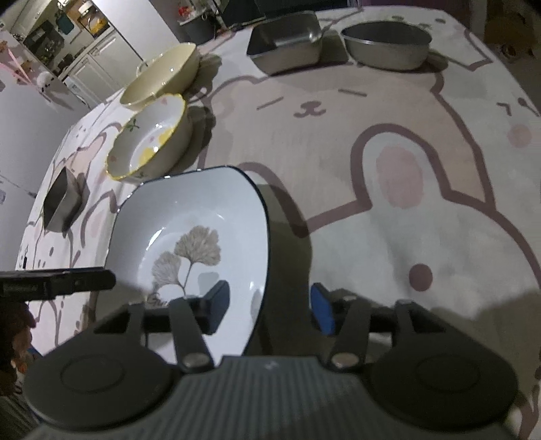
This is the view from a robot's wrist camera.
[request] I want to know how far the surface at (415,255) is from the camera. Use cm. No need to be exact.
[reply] About 16 centimeters.
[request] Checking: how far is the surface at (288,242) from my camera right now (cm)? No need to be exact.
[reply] 20 centimeters or so.
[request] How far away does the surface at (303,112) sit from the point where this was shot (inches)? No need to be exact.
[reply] Looks like 10 inches.
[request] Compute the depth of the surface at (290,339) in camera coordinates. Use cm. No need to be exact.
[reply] Around 17 centimeters.
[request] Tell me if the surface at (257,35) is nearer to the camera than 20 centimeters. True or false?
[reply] false
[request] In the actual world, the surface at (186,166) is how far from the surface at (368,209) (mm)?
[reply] ~215 millimeters
